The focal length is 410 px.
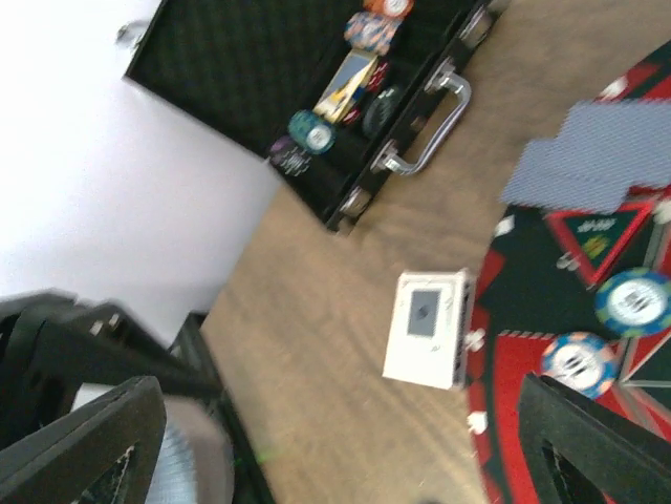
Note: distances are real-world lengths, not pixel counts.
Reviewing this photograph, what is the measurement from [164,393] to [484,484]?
0.749 ft

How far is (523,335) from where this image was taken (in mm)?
292

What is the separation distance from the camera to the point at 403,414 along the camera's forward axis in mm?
346

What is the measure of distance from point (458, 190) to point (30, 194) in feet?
1.696

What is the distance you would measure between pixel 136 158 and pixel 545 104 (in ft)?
1.628

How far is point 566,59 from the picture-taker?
0.339 metres

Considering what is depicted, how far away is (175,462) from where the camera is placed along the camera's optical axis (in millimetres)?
157

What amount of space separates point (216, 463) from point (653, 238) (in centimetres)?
27.8

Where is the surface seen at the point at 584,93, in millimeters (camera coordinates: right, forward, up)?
(197, 318, 124)

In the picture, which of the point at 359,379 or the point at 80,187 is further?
the point at 80,187

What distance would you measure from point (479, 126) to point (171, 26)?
1.279ft

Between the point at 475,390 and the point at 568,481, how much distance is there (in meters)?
0.242

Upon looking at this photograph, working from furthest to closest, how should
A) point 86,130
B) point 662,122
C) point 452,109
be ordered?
point 86,130
point 452,109
point 662,122

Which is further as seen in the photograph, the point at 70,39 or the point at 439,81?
the point at 70,39

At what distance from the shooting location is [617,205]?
26.4 centimetres

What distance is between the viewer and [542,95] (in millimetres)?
345

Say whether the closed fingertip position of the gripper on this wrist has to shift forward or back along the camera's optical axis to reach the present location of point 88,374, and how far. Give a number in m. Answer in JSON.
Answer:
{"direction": "forward", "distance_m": 0.069}

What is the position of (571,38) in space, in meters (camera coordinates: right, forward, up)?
(0.201, 0.342, 0.180)

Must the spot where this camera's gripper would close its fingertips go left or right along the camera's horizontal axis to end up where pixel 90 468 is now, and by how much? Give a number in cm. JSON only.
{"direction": "left", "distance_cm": 4.3}

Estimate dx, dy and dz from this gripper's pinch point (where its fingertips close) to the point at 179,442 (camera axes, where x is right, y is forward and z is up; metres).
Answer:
(-0.060, 0.060, -0.038)

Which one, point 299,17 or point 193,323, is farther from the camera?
point 193,323

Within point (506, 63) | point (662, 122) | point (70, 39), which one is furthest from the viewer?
point (70, 39)

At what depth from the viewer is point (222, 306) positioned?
0.631m

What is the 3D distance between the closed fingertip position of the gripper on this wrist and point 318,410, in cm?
34.8

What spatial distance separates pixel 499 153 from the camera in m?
0.358

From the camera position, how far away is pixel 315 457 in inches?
15.83

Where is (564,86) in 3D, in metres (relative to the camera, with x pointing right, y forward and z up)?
(0.190, 0.333, 0.136)
